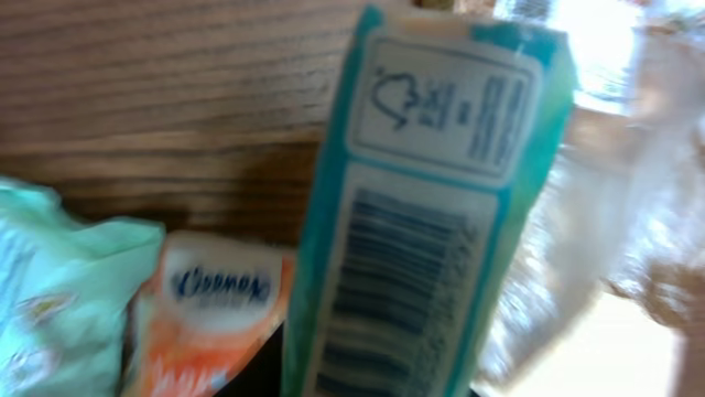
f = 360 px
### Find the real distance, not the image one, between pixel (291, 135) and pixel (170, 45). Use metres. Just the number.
0.052

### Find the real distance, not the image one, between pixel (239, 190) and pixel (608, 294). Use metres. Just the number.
0.142

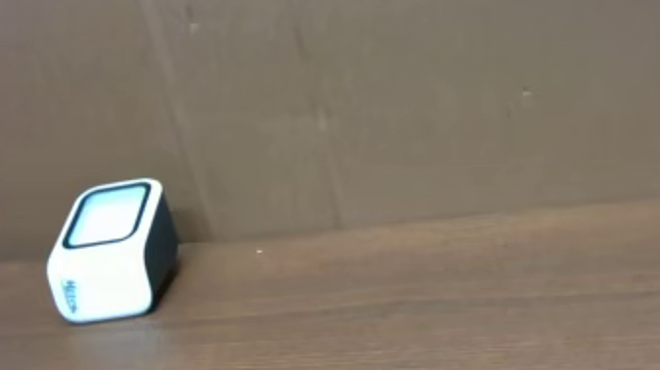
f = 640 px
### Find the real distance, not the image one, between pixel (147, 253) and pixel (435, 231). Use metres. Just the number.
0.262

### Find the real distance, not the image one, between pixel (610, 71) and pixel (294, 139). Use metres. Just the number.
0.295

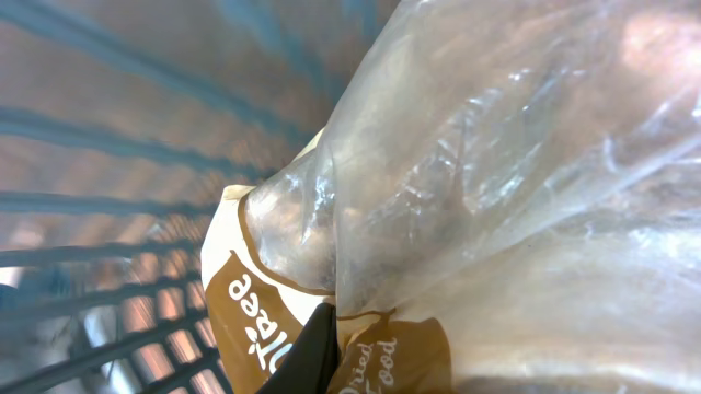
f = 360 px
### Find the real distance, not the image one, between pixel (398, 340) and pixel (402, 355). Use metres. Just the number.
0.008

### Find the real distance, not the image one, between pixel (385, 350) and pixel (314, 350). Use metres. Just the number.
0.014

